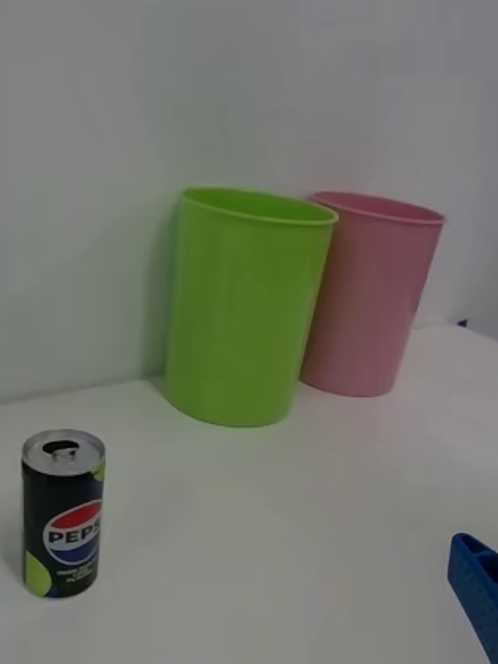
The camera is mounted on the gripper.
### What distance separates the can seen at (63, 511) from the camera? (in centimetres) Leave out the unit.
36.8

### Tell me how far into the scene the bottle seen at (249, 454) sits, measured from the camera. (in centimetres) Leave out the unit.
no bottle in this image

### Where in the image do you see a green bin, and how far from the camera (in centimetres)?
(243, 303), 61.1 cm

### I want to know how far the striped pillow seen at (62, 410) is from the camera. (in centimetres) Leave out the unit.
not in frame

